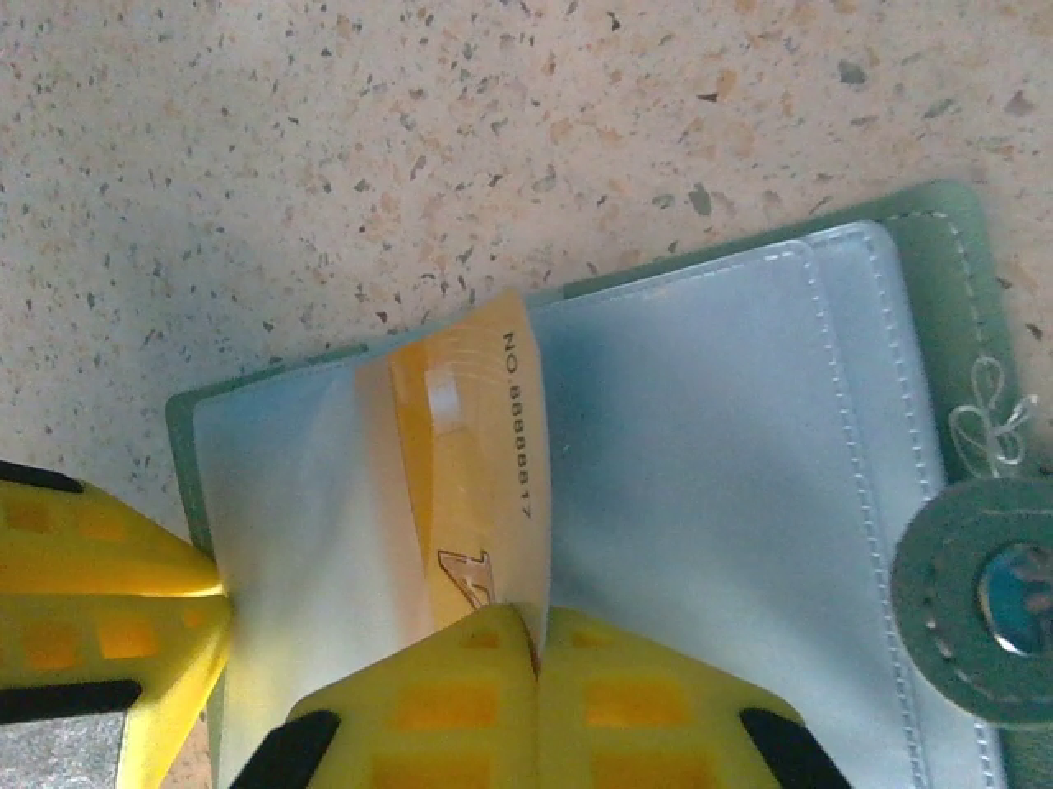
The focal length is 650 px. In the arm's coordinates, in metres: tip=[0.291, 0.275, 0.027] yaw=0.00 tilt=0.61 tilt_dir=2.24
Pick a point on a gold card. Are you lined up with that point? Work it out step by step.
Gold card: at (463, 477)
Where the gripper would land if it went straight down: (584, 601)
Gap right in the image ≈ -0.015 m
Gap up in the image ≈ 0.023 m
Image right, in the arm's axes = (cos(yaw), sin(yaw)) = (cos(0.00), sin(0.00)) = (1.000, 0.000)
Image up, in the arm's axes = (-sin(yaw), cos(yaw)) = (0.000, 1.000)
Move = gap right × image right + gap up × image up = -0.015 × (1.000, 0.000) + 0.023 × (0.000, 1.000) = (-0.015, 0.023) m
Target = tip + move = (0.291, 0.275) + (-0.015, 0.023) = (0.276, 0.298) m
Distance to move = √((-0.015)² + 0.023²) = 0.027 m
Lined up (within 0.02 m)? 0.027 ≥ 0.02, so no
